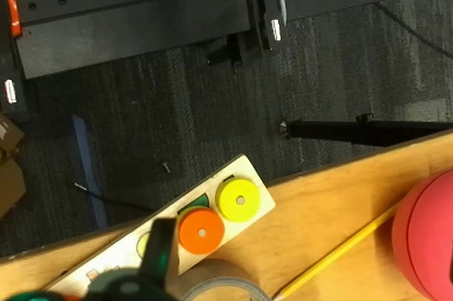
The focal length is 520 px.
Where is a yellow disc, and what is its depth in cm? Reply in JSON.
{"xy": [237, 199], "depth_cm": 41.6}
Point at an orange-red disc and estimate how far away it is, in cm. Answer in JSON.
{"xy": [200, 231], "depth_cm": 39.7}
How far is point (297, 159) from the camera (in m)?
1.379
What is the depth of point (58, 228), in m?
1.238
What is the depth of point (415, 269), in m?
0.410
